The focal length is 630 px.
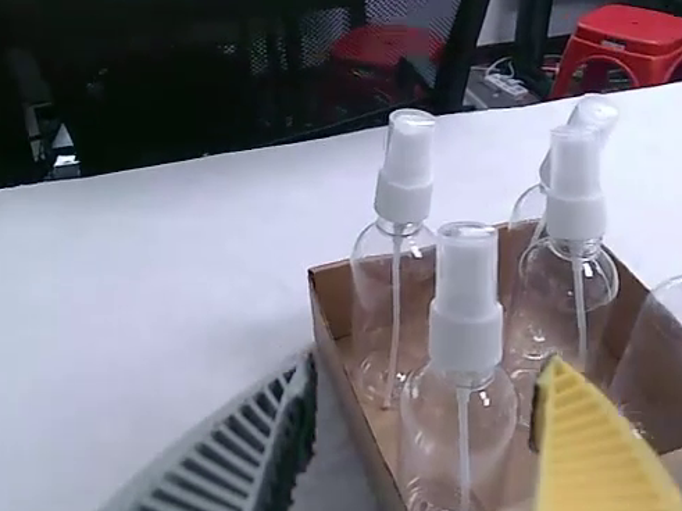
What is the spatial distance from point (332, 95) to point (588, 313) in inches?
18.95

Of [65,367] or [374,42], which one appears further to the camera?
[374,42]

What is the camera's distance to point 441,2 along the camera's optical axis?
650 mm

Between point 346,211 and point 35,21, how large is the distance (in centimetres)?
34.1

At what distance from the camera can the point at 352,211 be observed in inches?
18.09

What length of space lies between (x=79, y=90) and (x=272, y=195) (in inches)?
10.98

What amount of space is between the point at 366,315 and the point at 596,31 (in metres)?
1.704

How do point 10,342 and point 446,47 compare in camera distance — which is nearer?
point 10,342

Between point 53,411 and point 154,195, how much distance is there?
203 mm

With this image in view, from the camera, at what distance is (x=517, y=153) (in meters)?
0.510

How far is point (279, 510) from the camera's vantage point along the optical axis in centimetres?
9.5

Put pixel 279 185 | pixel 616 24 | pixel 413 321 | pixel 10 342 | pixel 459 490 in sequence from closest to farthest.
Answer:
pixel 459 490
pixel 413 321
pixel 10 342
pixel 279 185
pixel 616 24

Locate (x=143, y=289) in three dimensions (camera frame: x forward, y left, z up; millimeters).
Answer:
(404, 125, -21)

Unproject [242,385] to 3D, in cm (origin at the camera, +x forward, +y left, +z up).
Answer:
(33.1, 5.1, -6.8)

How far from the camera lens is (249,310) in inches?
15.02

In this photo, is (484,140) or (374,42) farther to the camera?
(374,42)

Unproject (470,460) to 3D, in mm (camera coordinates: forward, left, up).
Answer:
(220, -45, -72)

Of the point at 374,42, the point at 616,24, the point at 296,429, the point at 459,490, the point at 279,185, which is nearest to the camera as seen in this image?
the point at 296,429

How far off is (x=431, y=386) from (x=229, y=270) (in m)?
0.229

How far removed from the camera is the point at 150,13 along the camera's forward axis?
57.3 centimetres

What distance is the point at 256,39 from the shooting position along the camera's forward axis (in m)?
0.616

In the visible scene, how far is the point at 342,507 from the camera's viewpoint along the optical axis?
0.910ft

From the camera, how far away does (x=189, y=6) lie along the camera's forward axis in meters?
0.576
